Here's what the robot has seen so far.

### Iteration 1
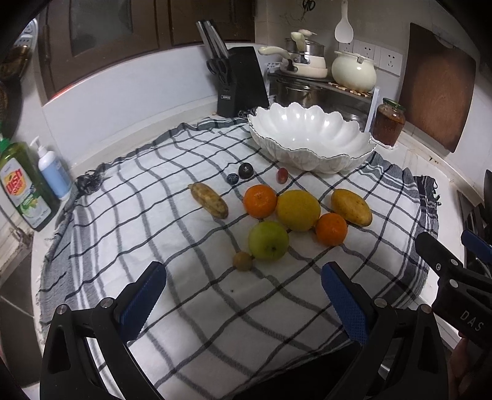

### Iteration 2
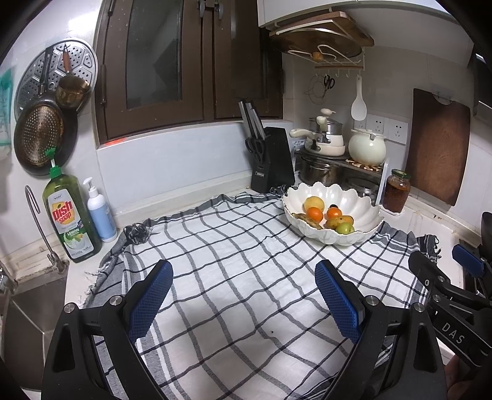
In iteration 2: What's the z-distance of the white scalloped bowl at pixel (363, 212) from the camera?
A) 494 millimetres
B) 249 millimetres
A)
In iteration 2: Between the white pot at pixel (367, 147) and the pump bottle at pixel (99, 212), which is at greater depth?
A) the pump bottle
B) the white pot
B)
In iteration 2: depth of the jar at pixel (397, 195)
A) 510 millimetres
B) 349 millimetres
A)
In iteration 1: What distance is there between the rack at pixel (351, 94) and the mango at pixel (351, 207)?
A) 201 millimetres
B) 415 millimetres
B)
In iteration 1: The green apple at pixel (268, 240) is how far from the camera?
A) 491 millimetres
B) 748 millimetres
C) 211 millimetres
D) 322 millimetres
C)
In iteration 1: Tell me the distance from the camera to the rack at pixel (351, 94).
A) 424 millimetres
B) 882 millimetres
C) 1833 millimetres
A)
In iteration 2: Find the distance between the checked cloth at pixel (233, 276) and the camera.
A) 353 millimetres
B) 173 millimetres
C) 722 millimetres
A)
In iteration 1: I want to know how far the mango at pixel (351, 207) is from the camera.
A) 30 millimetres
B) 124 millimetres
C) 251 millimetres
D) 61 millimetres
C)
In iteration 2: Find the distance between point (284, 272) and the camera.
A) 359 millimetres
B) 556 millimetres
A)
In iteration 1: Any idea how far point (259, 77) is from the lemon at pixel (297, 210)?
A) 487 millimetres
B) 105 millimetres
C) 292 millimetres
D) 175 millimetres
A)
